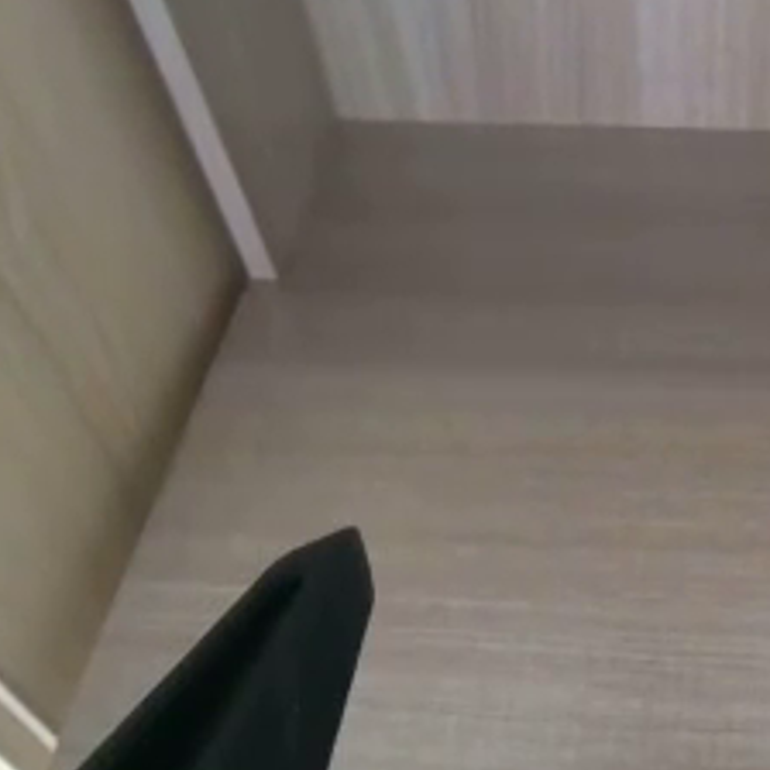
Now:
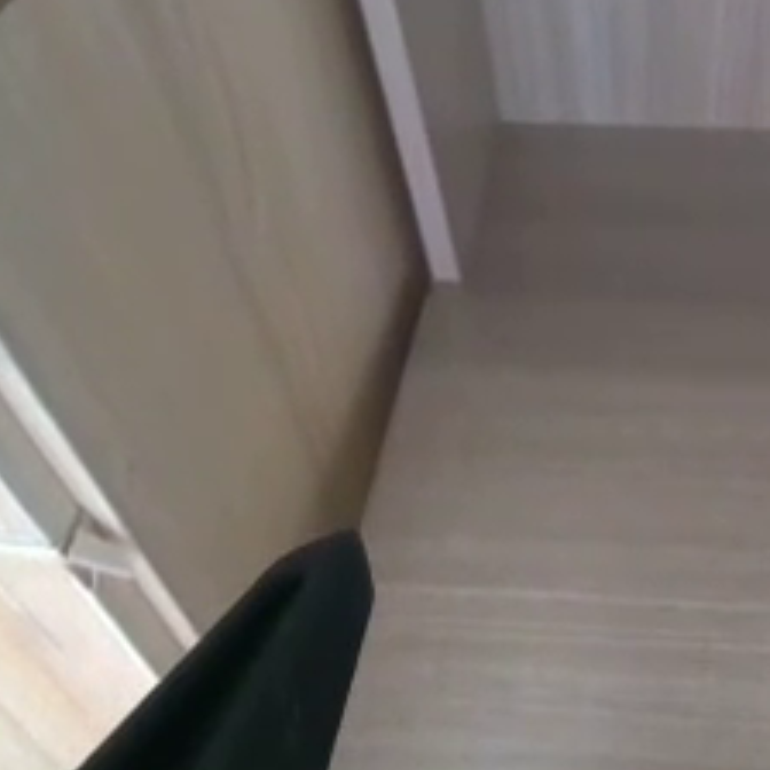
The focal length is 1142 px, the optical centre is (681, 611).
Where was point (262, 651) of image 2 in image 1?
on the gripper
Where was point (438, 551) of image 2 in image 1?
[219, 551]
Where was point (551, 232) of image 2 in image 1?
[375, 231]
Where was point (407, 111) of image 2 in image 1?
[195, 111]
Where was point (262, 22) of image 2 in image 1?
[6, 22]
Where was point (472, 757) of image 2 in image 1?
hidden
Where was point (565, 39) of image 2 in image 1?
[392, 38]
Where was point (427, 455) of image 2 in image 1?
[221, 454]
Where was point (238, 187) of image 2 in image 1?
out of view
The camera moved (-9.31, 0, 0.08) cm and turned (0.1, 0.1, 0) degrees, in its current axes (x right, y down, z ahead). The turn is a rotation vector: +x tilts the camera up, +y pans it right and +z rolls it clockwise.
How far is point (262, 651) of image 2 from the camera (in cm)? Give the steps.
Same point in image 1: it moves with the camera, so can't triangulate
Estimated depth ≈ 10.5 cm
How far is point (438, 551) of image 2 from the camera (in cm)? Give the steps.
Same point in image 1: (219, 551)
Lens distortion: small
Without the rotation = (219, 551) rotated by (-0.1, -0.1, 0) degrees = (217, 553)
Disparity in x = 217 - 438 = -221 px
Pixels from centre = 217 - 681 = -464 px
Depth = (focal length * move right - pixels from centre * move ahead) / disparity = (1142 * (-9.31) - (-464) * 0.08) / (-221) = (-10632.02 - (-37.12)) / (-221) = -10594.9 / (-221) = 47.9 cm
